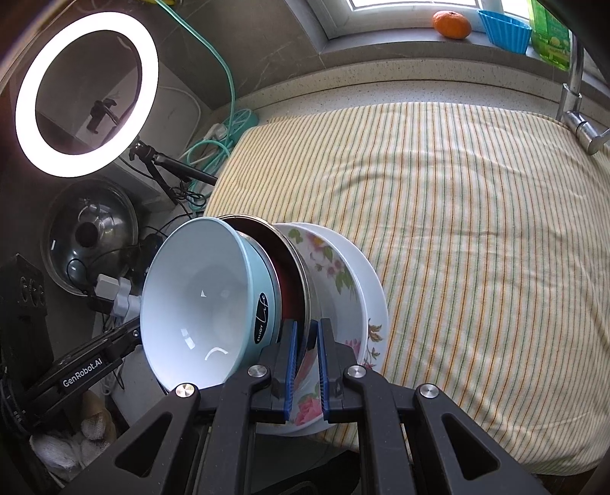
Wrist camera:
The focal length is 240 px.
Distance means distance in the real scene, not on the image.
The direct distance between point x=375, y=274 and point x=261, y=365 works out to 12.1 centimetres.
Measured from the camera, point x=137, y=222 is 50.3 centimetres away.
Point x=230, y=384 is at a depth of 7.1 centimetres.
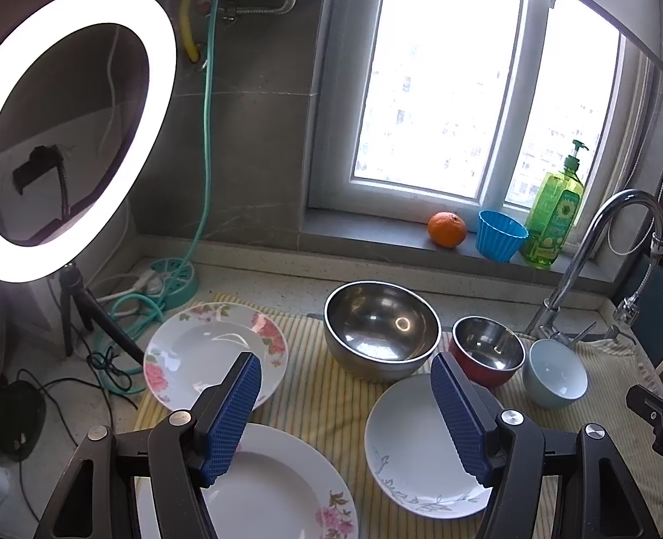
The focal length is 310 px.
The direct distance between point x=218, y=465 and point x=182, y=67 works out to 52.7 centimetres.
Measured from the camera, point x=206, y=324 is 38.2 centimetres away.
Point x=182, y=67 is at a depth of 37.1 centimetres.
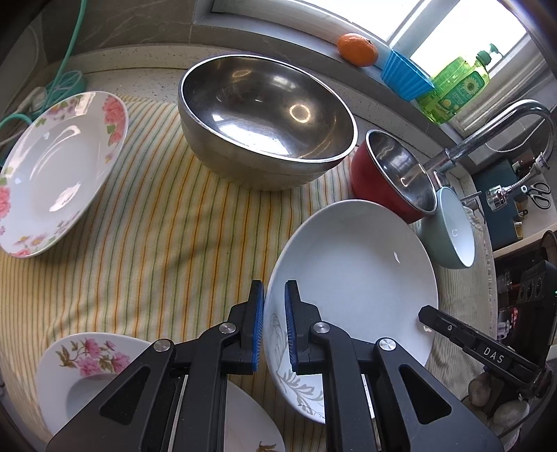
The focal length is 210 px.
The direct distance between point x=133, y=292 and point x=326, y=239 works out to 15.0 centimetres.
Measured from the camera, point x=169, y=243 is 14.3 centimetres away.
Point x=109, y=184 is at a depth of 13.9 centimetres.
